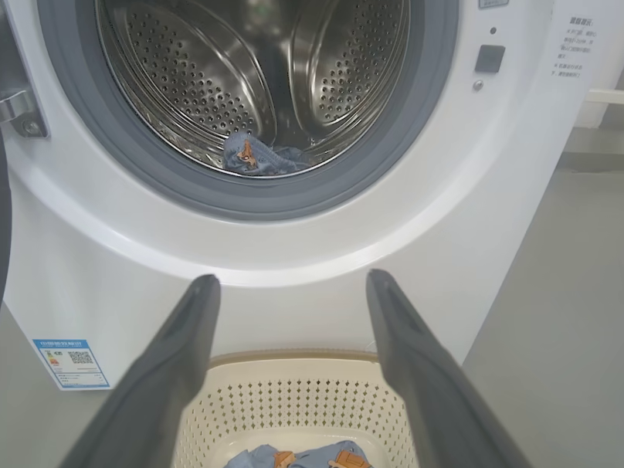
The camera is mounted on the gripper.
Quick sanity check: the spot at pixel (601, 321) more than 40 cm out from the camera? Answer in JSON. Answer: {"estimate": true}
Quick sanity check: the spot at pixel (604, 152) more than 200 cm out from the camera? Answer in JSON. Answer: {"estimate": false}
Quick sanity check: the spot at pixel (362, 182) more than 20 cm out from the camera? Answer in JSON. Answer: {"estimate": true}
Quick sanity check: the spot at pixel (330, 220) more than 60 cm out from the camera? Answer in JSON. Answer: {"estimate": false}
